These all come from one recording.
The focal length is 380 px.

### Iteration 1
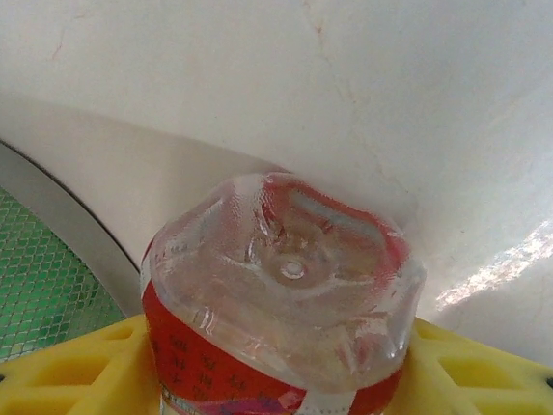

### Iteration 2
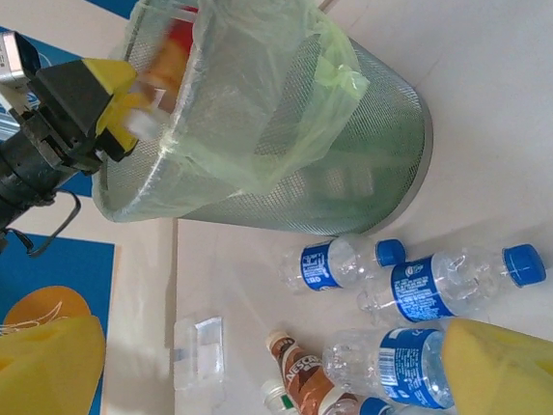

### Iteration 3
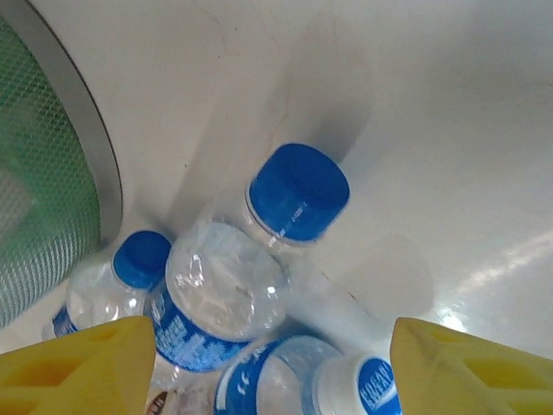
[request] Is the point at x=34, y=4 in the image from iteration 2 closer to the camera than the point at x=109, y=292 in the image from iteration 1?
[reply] no
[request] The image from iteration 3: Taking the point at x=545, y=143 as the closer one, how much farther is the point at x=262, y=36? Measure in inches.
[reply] 1.1 inches
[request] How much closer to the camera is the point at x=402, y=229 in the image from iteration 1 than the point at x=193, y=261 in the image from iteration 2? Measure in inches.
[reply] 28.2 inches
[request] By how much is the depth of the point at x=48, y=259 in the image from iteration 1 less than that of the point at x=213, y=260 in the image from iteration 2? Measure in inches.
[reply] 24.2 inches
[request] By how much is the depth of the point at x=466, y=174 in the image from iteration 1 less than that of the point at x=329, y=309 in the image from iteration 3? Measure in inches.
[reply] 3.8 inches
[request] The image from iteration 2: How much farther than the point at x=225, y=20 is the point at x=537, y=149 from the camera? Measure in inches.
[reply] 4.0 inches
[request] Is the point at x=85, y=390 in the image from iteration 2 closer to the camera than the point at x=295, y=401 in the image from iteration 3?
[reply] yes
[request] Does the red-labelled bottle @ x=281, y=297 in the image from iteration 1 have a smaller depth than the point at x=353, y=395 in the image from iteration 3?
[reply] yes
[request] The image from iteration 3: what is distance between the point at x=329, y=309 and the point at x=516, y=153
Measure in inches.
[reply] 4.4 inches
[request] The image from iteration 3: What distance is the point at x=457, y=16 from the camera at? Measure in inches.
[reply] 4.0 inches
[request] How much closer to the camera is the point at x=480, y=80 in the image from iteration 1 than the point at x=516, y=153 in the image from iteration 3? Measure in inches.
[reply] 1.2 inches
